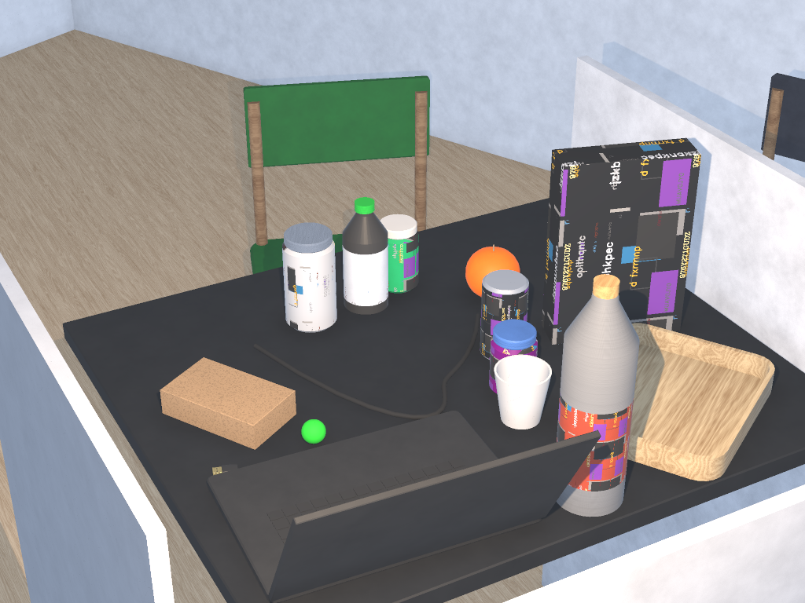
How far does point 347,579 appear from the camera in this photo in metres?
1.617

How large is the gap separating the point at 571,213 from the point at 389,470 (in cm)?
45.0

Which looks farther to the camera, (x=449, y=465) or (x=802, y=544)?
(x=449, y=465)

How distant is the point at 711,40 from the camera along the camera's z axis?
4.128 metres

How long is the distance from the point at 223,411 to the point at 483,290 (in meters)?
0.405

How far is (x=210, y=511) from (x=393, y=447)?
0.253 m

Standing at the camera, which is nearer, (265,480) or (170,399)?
(265,480)

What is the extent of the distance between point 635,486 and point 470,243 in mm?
662

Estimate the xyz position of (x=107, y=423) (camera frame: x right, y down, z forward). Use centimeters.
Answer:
(-73.2, 30.3, 346.6)

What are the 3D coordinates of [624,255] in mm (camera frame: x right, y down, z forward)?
(317, -66, 1993)

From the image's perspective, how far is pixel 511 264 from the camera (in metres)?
2.122

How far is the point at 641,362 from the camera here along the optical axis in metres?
2.005

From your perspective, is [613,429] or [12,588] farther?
[12,588]

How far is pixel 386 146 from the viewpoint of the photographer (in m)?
3.228

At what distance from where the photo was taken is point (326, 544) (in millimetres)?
1487

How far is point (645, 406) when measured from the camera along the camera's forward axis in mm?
1912

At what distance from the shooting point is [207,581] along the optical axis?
2.980 m
